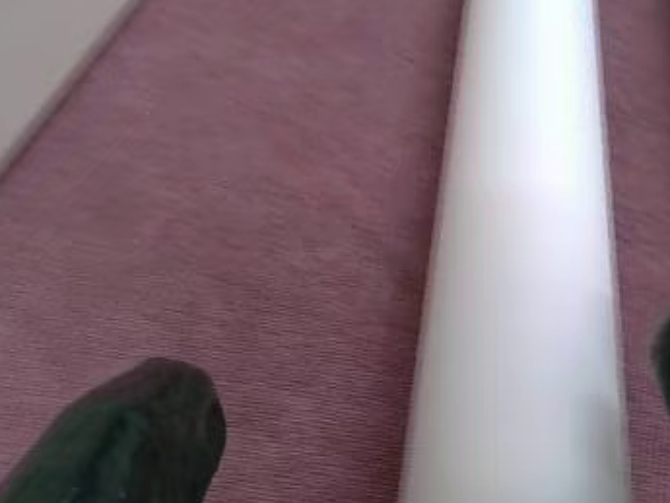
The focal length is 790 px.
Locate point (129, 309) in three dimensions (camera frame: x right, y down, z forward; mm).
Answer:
(-40, 11, 157)

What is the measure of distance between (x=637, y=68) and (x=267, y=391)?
127 millimetres

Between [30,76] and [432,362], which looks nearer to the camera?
[432,362]

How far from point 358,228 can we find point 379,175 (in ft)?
0.055

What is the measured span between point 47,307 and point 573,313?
10.1 centimetres

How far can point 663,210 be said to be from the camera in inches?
6.59

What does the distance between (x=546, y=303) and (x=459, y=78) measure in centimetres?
6.0

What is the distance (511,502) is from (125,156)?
0.122 m

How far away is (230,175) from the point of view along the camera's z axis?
0.589 feet

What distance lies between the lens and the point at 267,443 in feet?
0.449

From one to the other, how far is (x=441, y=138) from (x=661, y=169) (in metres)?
0.051

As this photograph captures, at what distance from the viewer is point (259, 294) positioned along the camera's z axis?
15.8 centimetres

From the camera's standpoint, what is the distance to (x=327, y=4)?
0.223 metres

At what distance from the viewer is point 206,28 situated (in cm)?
21.6

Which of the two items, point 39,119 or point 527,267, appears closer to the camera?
point 527,267

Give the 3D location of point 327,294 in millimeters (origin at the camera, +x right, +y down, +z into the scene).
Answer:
(-1, 8, 157)

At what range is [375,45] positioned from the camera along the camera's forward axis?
21.1 centimetres

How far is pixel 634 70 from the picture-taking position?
0.650 ft

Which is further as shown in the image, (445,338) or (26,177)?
(26,177)

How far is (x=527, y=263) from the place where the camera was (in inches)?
5.05

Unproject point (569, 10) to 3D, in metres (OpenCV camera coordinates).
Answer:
(0.052, -0.053, 0.172)
